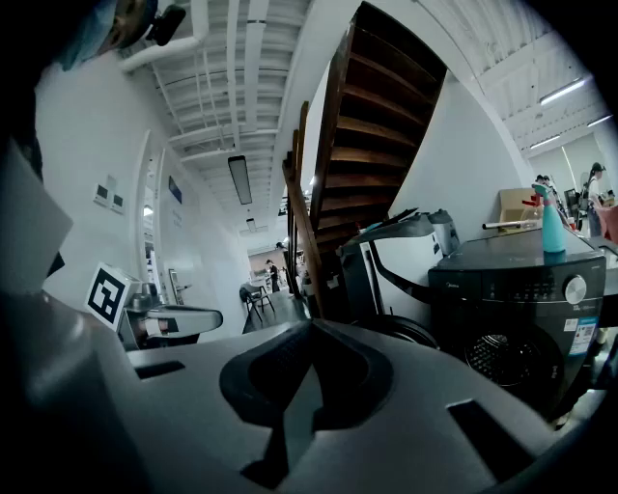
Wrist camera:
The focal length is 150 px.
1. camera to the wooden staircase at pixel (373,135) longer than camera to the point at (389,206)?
No
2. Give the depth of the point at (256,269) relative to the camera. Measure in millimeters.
4141 millimeters, roughly.
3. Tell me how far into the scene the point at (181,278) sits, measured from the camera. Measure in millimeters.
The camera is 969 millimeters from the point at (181,278).
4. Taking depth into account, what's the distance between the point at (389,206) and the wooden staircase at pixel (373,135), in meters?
1.145 meters
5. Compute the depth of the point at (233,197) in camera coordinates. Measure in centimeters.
The depth is 264.7 centimeters.
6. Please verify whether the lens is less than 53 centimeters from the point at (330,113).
No
